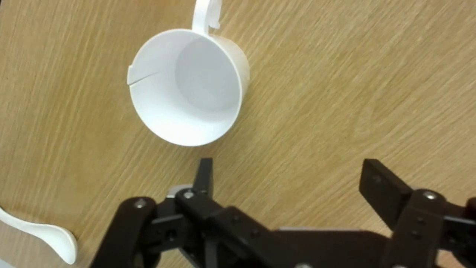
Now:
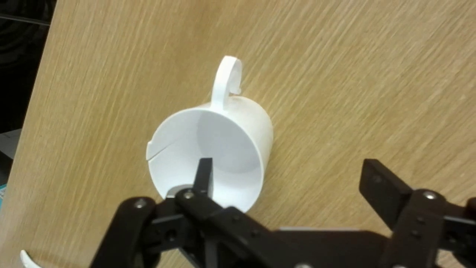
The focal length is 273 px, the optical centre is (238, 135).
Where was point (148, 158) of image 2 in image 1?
[129, 83]
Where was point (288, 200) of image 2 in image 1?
[262, 139]
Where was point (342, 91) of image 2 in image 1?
[315, 32]
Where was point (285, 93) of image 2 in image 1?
[261, 33]
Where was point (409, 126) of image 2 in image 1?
[373, 66]
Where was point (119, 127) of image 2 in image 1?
[94, 68]
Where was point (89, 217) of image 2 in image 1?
[64, 164]
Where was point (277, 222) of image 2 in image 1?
[251, 161]
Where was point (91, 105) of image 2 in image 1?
[63, 45]
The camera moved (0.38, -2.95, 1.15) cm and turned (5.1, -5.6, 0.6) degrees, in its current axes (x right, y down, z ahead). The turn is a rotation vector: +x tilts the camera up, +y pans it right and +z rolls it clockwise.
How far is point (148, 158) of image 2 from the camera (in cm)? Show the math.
Match in image 1: (129, 83)
Lens distortion: small
Without the rotation = (129, 83) rotated by (-5.1, 5.6, -0.6) degrees = (160, 110)
Disparity in y = 110 - 158 = -48 px
Pixels from centre = 110 - 135 = -25 px
Depth = (focal length * move down - pixels from centre * move ahead) / disparity = (273 * (-2.95) - (-25) * 1.15) / (-48) = (-805.35 - (-28.75)) / (-48) = -776.6 / (-48) = 16.2 cm
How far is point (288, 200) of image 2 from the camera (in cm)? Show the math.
Match in image 1: (262, 139)
Lens distortion: small
Without the rotation = (262, 139) rotated by (-5.1, 5.6, -0.6) degrees = (290, 163)
Disparity in y = 163 - 200 = -37 px
Pixels from centre = 163 - 135 = 28 px
Depth = (focal length * move down - pixels from centre * move ahead) / disparity = (273 * (-2.95) - 28 * 1.15) / (-37) = (-805.35 - 32.2) / (-37) = -837.55 / (-37) = 22.6 cm
